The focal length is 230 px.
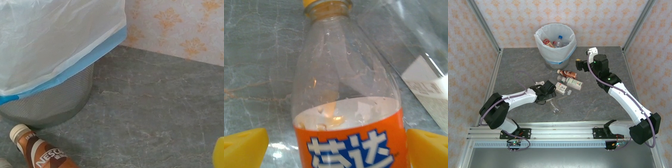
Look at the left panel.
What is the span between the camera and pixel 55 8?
8.59 inches

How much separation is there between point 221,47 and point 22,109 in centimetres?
43.4

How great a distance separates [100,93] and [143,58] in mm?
145

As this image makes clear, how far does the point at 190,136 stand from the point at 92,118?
18.2 cm

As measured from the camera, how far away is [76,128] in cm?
43.4

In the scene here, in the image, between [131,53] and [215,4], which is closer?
[215,4]

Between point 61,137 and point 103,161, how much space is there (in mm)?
86

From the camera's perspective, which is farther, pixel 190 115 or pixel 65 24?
pixel 190 115

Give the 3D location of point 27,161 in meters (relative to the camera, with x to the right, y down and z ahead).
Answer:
(-0.127, 0.117, 0.355)

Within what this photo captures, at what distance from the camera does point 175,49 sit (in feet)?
1.837

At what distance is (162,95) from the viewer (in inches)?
19.54

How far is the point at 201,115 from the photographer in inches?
18.63

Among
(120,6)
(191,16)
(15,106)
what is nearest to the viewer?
(120,6)

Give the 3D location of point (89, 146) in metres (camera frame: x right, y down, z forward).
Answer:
(-0.040, 0.107, 0.416)

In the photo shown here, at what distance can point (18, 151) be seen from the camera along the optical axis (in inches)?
15.76

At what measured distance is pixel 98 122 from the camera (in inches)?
17.58

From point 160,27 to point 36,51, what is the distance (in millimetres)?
351

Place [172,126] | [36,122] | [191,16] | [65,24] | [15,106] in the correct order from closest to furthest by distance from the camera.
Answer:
1. [65,24]
2. [15,106]
3. [36,122]
4. [172,126]
5. [191,16]

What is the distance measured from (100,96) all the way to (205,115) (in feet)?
0.686

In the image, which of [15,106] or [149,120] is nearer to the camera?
[15,106]

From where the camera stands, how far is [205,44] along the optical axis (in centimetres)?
53.0

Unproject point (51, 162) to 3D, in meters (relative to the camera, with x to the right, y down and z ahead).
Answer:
(-0.086, 0.110, 0.333)

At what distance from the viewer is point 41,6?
0.208 metres
